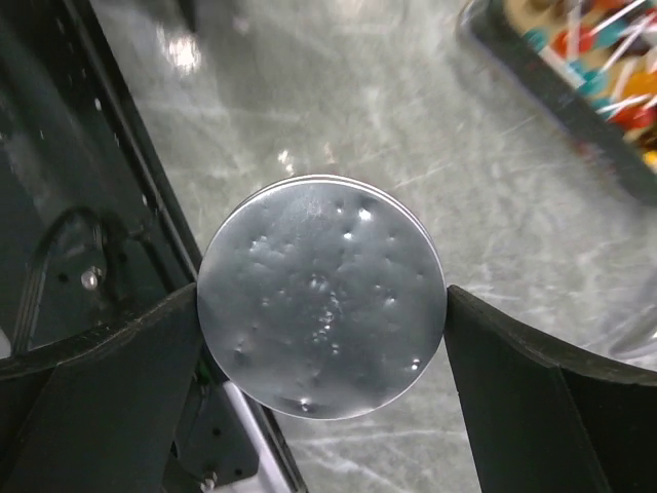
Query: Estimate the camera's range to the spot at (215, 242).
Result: 138 millimeters
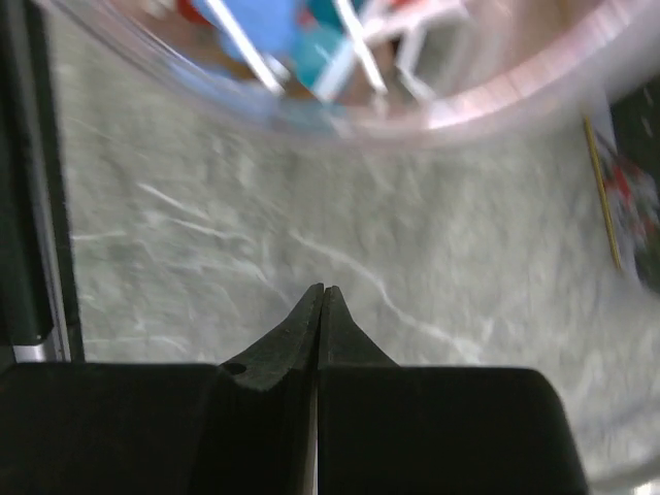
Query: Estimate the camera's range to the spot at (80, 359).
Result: 166 millimeters
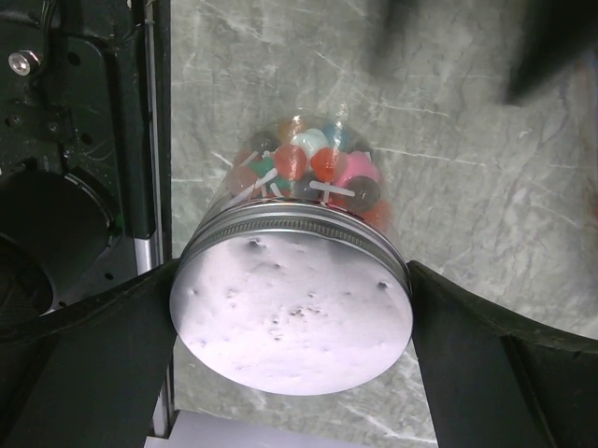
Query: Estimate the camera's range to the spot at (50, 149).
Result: 201 millimeters
